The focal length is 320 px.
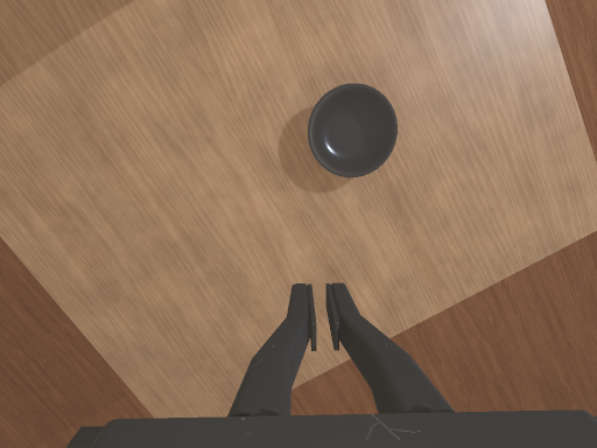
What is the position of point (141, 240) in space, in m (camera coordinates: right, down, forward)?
(-0.197, 0.021, 0.402)

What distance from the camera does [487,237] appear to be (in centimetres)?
42.4

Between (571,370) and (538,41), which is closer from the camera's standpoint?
(538,41)

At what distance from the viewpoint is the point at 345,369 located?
1416 millimetres

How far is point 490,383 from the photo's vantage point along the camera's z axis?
147.3 cm

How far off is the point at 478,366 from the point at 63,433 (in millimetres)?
1881

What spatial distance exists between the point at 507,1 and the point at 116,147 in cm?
47.6

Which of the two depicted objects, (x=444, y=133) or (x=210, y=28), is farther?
(x=444, y=133)

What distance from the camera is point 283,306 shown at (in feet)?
1.42

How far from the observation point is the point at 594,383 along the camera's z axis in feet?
4.93

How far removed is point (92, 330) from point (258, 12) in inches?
17.57

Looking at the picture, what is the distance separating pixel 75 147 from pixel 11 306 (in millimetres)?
1325

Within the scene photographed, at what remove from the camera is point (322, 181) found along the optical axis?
39.6cm

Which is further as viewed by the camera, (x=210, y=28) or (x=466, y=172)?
(x=466, y=172)

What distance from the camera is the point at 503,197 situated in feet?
1.35

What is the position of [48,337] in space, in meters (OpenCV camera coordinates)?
(-1.024, 0.466, 1.310)

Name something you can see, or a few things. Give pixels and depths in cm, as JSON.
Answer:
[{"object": "bowl", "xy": [352, 130], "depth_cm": 37.9}]

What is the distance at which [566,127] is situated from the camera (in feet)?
1.30
